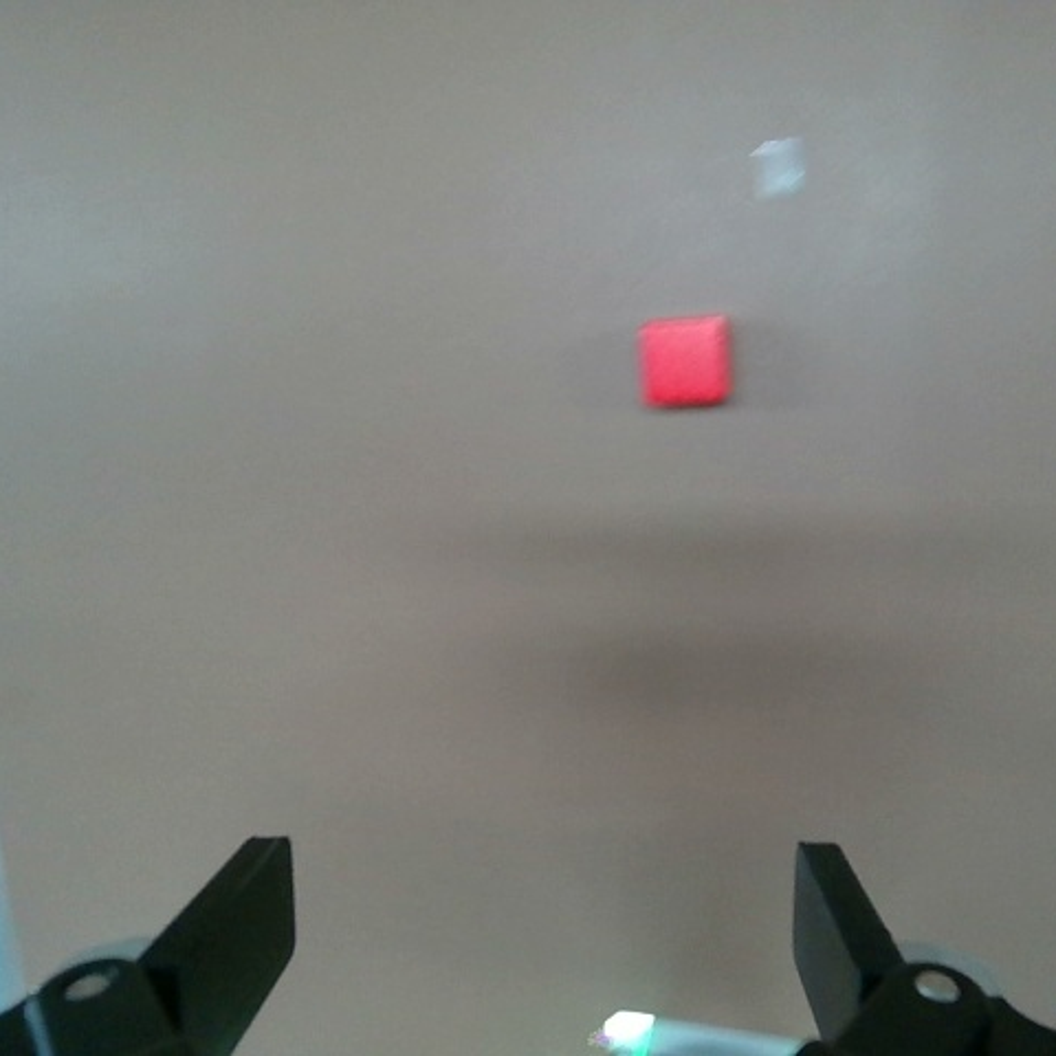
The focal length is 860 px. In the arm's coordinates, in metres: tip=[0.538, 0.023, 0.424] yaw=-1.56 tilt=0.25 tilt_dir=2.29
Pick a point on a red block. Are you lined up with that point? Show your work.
Red block: pixel (683, 364)
Spot straight below the gripper: (704, 475)
Offset right in the image: about -0.010 m
Offset up in the image: about 0.075 m
Image right, in the arm's axes = (cos(yaw), sin(yaw)) = (cos(-1.56), sin(-1.56)) = (0.011, -1.000)
Image up, in the arm's axes = (-sin(yaw), cos(yaw)) = (1.000, 0.011)
Move = offset right * image right + offset up * image up = -0.010 * (0.011, -1.000) + 0.075 * (1.000, 0.011) = (0.075, 0.011) m
New position = tip + move = (0.538, 0.023) + (0.075, 0.011) = (0.613, 0.034) m
Distance to move = sqrt(0.075^2 + 0.011^2) = 0.076 m
Lined up (within 0.02 m)? 0.076 >= 0.02, so no
